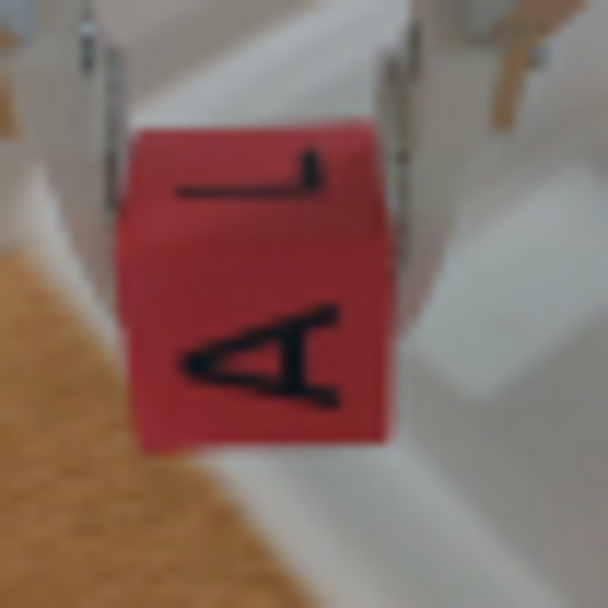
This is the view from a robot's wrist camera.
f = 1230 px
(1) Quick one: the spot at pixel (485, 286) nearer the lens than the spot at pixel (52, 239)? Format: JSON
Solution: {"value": false}
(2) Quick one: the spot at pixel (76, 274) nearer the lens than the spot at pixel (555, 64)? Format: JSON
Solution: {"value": true}
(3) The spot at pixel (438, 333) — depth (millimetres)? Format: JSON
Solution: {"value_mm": 391}
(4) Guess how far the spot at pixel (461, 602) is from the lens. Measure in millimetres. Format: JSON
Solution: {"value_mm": 342}
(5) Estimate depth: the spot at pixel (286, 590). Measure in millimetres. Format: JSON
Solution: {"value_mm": 361}
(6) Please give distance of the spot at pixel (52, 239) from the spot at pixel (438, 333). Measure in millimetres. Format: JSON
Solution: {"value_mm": 135}
